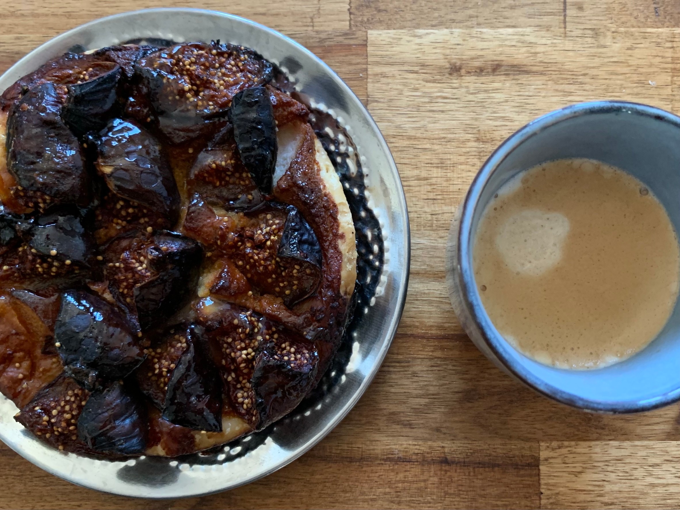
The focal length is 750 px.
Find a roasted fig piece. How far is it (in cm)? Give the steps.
Position in the image: (198, 85)
Opposite edges: (153, 104), (263, 59)
Size in pixels = √((263 − 153)² + (104 − 59)²) = 119 px
Actual size ≈ 3.6 cm
Distance from the camera = focal length × actual size / size in pixels = 750 × 3.6 / 119 = 22.7 cm
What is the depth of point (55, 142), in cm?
21.4
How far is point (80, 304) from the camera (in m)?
0.22
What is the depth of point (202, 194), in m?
0.23
